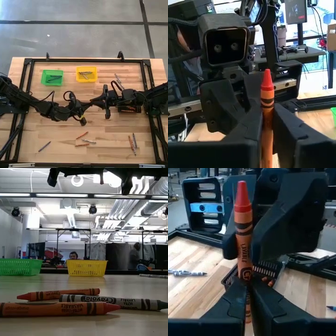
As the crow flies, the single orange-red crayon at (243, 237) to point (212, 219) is 10.9 cm.
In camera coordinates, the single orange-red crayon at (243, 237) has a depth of 9.0 cm.
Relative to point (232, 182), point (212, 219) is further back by 4.7 cm.
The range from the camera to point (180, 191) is 448.5 cm.
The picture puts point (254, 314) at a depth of 8.4 cm.
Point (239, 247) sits 9.2 cm from the camera.
